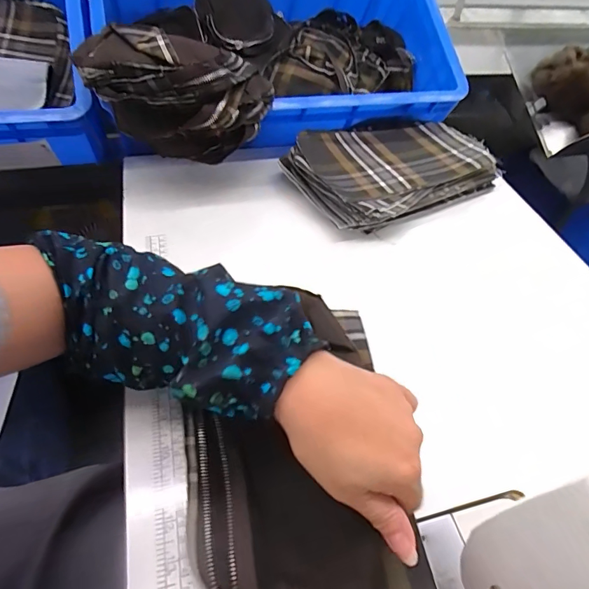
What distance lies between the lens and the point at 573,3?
38.70 inches

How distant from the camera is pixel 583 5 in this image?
3.245 ft

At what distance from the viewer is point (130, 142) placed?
55.3 centimetres

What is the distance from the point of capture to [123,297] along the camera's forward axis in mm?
289

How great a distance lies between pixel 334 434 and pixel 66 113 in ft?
1.570

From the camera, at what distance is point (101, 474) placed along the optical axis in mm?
397

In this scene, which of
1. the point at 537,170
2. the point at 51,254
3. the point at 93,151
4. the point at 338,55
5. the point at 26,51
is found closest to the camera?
the point at 51,254

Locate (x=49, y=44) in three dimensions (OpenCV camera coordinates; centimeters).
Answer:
(-36.6, -37.4, 62.0)

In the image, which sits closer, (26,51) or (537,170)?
(26,51)

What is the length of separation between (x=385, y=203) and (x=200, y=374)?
0.337 meters

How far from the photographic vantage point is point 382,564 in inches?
10.76

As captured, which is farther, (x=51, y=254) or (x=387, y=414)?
(x=51, y=254)

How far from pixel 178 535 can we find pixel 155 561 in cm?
2.0

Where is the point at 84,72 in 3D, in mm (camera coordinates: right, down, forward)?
(-221, -233, 436)

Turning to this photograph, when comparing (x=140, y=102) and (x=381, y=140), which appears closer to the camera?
(x=140, y=102)

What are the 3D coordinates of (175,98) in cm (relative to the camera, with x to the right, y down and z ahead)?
(-12.7, -20.8, 43.9)

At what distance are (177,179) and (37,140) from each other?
0.167 meters

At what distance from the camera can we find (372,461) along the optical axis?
246 millimetres

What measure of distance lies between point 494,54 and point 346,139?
602 mm

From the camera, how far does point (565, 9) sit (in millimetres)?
992

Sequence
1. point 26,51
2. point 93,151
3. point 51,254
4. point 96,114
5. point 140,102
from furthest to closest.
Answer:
point 26,51, point 93,151, point 96,114, point 140,102, point 51,254

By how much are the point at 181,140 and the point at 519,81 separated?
2.729 feet

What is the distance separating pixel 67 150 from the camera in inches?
21.40
